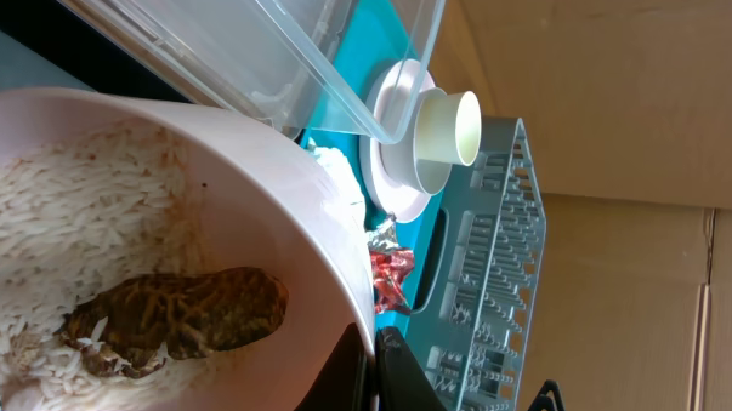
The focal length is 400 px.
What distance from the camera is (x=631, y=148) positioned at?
2.660 ft

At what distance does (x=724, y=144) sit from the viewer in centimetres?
71.5

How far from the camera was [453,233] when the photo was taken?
554mm

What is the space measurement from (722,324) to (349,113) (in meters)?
1.09

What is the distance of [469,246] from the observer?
0.54 meters

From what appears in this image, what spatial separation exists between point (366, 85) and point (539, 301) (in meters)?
0.89

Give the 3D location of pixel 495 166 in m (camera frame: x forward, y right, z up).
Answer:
(0.564, 0.187, 0.056)

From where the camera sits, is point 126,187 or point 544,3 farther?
point 544,3

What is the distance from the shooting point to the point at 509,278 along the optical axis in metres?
0.77

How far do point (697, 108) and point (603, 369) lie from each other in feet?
2.09

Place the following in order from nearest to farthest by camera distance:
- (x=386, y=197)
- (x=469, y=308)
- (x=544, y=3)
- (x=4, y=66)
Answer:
1. (x=4, y=66)
2. (x=386, y=197)
3. (x=469, y=308)
4. (x=544, y=3)

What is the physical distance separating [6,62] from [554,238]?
1.14 meters

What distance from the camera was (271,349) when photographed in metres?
0.14

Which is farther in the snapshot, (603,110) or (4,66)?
(603,110)

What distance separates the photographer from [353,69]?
1.234 ft

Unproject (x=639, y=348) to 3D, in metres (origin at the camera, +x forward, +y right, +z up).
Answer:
(0.930, 0.657, -0.345)

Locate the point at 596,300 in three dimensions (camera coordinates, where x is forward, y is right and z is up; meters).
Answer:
(0.995, 0.591, -0.243)

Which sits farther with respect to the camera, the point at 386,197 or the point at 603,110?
the point at 603,110

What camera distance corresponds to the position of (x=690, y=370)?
34.66 inches

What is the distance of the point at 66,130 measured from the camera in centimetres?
10.0

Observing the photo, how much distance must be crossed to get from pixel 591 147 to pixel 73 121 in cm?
94.8

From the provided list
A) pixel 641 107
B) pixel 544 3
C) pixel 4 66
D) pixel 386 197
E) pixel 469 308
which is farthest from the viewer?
pixel 641 107

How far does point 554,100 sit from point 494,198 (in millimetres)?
337
